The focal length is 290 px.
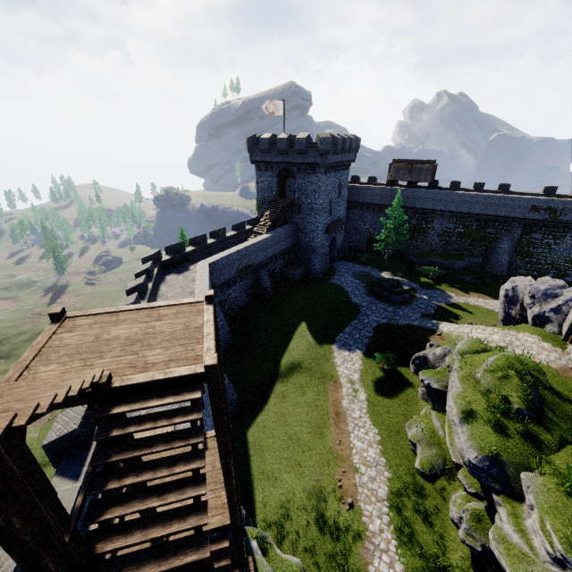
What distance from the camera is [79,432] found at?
9.77 metres

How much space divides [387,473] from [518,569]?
249 inches

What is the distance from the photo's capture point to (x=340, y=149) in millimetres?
34500

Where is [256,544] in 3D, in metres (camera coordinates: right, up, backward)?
(-1.22, -10.88, -12.02)

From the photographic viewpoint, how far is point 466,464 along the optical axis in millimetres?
12719

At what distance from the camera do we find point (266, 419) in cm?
2098

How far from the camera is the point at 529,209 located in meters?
35.9

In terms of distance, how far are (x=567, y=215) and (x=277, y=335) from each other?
37.6 m

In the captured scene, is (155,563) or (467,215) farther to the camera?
(467,215)

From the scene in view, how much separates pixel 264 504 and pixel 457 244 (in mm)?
41345

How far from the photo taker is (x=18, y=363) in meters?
5.95

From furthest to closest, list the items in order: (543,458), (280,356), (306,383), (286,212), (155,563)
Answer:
(286,212) → (280,356) → (306,383) → (543,458) → (155,563)

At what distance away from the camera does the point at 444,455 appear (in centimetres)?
1577

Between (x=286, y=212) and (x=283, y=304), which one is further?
(x=286, y=212)

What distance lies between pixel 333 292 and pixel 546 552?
26247mm

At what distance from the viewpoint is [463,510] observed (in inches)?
490

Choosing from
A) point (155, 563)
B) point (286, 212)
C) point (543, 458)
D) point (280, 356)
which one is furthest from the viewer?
point (286, 212)

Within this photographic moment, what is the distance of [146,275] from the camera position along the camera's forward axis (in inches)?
827

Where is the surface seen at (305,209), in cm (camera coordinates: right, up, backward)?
(248, 985, -3688)

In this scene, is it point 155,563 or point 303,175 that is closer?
point 155,563

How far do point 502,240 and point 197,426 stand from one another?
151ft

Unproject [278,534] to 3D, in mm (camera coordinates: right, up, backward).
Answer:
(-377, -12361, -14203)

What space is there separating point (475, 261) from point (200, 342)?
137 ft
